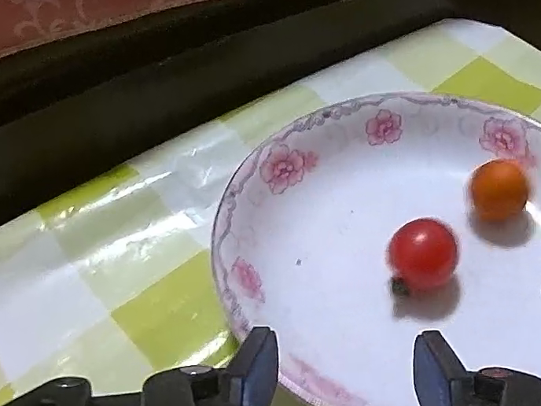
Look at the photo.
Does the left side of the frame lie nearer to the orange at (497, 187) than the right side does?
no
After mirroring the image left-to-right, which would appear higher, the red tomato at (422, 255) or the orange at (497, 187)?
the orange
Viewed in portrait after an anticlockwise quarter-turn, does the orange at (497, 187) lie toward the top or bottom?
top
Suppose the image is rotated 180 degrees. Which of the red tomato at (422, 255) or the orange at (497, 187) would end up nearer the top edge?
the red tomato
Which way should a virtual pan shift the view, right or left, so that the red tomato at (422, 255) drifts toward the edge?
left
